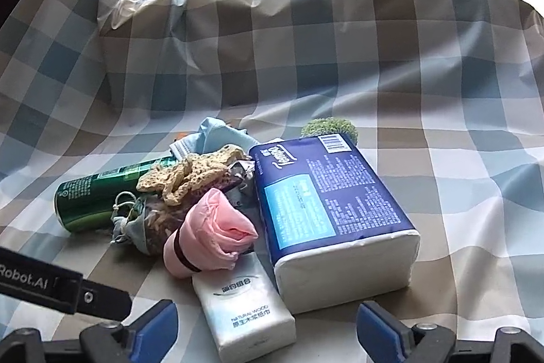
Question: Moving rightward in the image from the white tissue pack seen at (250,320), is the gripper heading away from or toward the blue tissue pack seen at (341,242)?
Answer: Toward.

Question: Moving a pointer leftward across the image, is the white tissue pack seen at (250,320) reached after the blue tissue pack seen at (341,242)?
Answer: Yes.

